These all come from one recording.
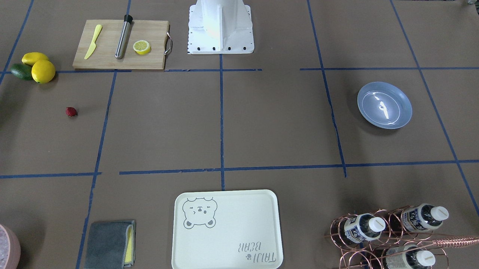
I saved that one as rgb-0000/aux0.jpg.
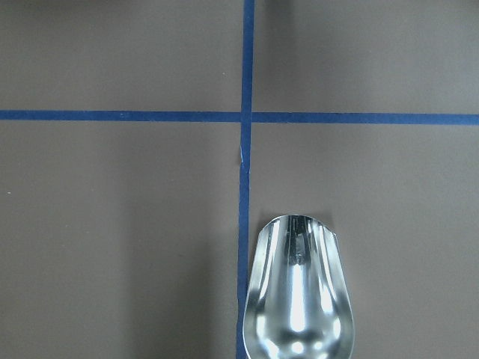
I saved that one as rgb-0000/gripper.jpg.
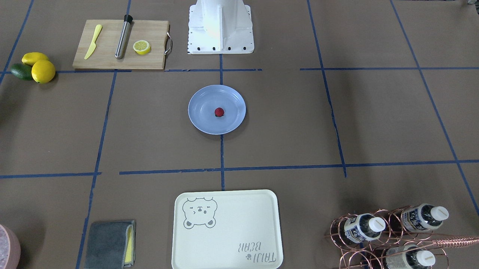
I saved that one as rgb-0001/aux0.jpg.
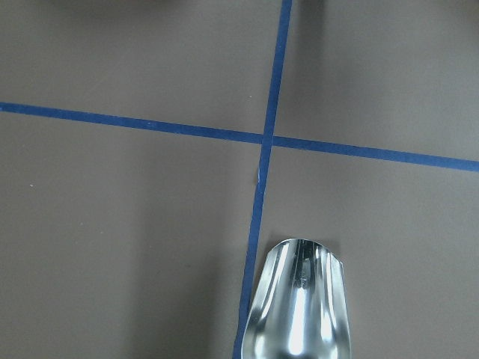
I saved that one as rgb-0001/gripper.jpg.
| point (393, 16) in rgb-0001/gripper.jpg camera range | 33.9 cm |
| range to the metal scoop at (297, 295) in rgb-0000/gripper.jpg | 31.4 cm |
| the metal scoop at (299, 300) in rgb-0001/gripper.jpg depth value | 32.4 cm |
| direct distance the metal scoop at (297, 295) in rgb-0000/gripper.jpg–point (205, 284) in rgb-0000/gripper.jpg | 9.2 cm |
